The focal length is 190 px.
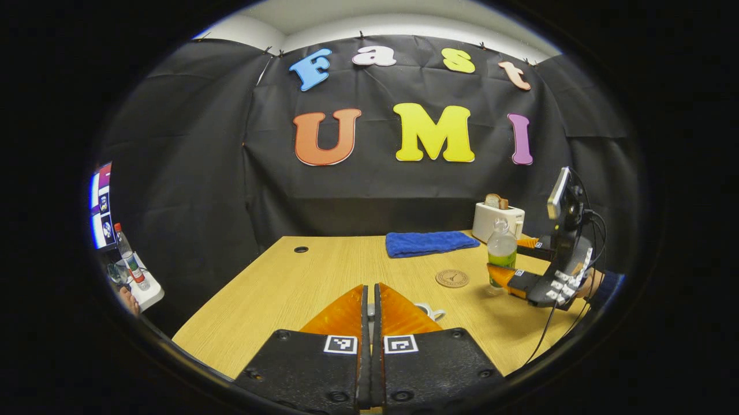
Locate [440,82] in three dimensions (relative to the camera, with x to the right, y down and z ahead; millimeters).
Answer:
(332, -684, 610)

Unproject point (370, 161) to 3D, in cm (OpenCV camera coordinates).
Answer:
(0.7, -22.7, 70.3)

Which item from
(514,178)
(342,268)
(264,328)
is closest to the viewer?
(264,328)

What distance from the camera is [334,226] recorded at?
2.470 ft

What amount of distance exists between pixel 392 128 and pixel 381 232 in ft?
1.606

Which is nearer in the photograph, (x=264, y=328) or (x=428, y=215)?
(x=264, y=328)

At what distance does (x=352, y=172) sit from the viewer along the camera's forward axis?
2.338 feet

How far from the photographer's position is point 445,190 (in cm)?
68.5

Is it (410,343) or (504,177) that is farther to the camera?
(504,177)

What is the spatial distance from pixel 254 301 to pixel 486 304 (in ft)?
1.629

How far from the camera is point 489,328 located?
21.1cm

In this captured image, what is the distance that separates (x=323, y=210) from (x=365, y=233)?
0.666ft

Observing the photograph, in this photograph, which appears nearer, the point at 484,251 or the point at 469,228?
the point at 484,251

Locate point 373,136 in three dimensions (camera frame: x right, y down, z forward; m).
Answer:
(0.019, -0.347, 0.692)

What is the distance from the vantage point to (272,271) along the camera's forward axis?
44.7 cm

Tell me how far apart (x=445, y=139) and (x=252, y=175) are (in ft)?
2.863

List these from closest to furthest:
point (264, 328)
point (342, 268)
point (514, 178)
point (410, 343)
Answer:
point (410, 343) < point (264, 328) < point (342, 268) < point (514, 178)

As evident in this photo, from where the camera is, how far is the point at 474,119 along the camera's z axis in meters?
0.619

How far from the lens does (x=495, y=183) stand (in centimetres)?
65.7

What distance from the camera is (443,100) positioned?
0.625m

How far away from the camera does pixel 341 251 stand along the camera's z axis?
606 mm

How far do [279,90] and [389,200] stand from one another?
0.858 metres

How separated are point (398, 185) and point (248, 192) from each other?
671 mm
